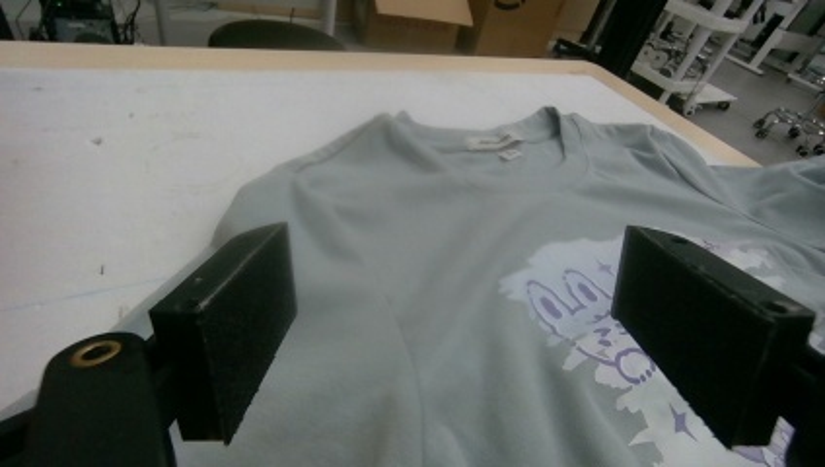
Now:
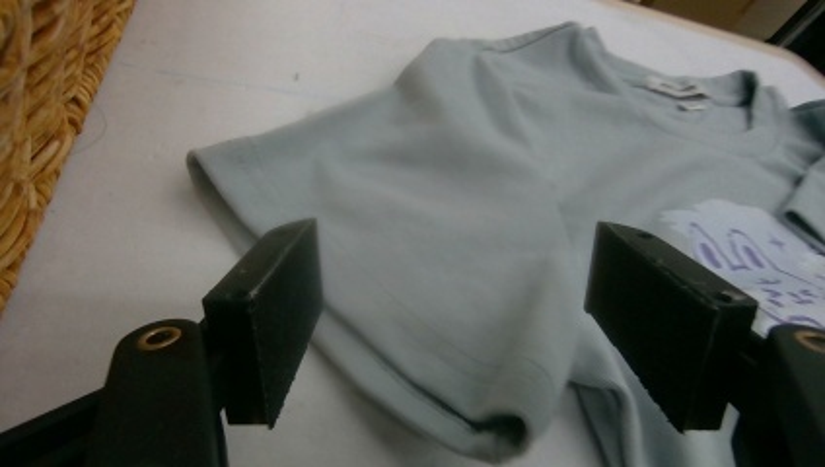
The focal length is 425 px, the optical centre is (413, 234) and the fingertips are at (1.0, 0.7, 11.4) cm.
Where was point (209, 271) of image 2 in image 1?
out of view
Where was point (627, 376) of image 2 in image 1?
out of view
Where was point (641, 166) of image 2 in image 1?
[474, 238]
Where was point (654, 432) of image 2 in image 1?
out of view
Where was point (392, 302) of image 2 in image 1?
out of view
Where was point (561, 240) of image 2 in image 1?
[403, 362]
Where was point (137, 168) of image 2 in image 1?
out of view
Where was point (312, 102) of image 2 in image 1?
[124, 294]
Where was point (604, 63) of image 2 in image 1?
[421, 142]
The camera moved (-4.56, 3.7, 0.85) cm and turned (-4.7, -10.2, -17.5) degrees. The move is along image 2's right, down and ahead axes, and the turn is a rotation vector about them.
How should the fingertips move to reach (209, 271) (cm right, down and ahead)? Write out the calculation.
Same point in image 1: out of view, so can't triangulate
Depth: about 12.4 cm
Right of the camera = (x - centre x) * depth / focal length = (209 - 413) * 12.4 / 425 = -6.0 cm
Down from the camera = (y - centre y) * depth / focal length = (271 - 234) * 12.4 / 425 = 1.1 cm
From the fingertips = (right, down, depth) - fingertips = (-6.0, 1.1, 12.4) - (1.0, 0.7, 11.4) = (-7.0, 0.4, 1.0) cm
If I closed now, would that point be between the fingertips? no
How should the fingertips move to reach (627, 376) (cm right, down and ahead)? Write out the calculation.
Same point in image 1: out of view, so can't triangulate
Depth: about 11.9 cm
Right of the camera = (x - centre x) * depth / focal length = (627 - 413) * 11.9 / 425 = 6.0 cm
Down from the camera = (y - centre y) * depth / focal length = (376 - 234) * 11.9 / 425 = 4.0 cm
From the fingertips = (right, down, depth) - fingertips = (6.0, 4.0, 11.9) - (1.0, 0.7, 11.4) = (5.0, 3.3, 0.5) cm
If I closed now, would that point be between the fingertips? no
